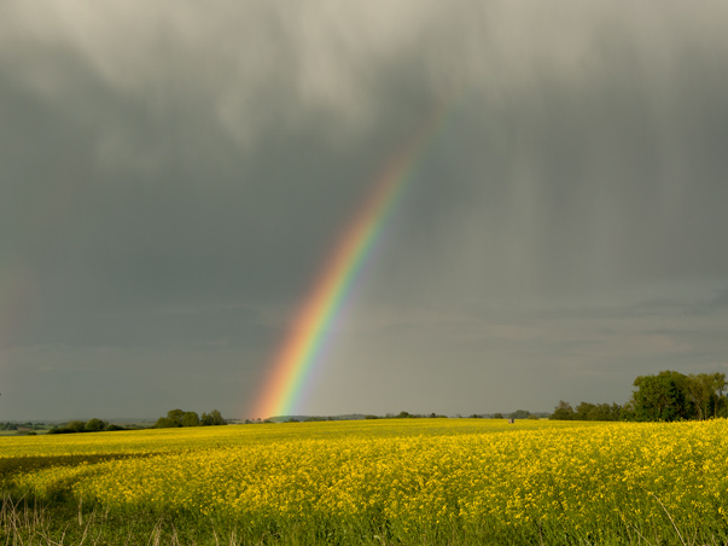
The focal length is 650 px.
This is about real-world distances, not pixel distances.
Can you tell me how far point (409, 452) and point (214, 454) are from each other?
9.97 metres

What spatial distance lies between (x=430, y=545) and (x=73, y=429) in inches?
2833

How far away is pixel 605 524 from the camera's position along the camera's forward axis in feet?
36.4

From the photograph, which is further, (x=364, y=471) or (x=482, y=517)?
(x=364, y=471)

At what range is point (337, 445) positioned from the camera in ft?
108

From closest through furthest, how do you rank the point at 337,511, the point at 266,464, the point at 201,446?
1. the point at 337,511
2. the point at 266,464
3. the point at 201,446

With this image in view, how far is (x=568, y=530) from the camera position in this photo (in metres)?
11.2

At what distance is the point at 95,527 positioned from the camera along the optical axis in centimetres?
1559

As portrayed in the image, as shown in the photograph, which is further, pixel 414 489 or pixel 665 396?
pixel 665 396

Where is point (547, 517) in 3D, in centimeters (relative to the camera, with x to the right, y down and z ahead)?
(328, 434, 1157)

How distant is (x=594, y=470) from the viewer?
43.0ft

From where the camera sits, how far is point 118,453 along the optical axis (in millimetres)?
40877

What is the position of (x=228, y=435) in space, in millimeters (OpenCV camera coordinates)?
(-12331, 14897, 61073)

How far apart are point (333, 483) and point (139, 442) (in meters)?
41.8

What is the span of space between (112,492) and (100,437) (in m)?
46.3

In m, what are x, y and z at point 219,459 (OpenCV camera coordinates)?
(-5.50, 7.12, 25.46)

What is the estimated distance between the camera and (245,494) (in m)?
17.0

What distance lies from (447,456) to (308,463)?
472cm

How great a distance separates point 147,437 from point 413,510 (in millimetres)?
55270

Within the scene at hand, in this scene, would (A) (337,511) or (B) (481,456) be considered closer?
(A) (337,511)

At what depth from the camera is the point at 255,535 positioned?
46.6 feet

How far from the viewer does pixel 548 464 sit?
1418 centimetres

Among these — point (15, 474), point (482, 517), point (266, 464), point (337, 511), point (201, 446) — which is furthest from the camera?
point (201, 446)
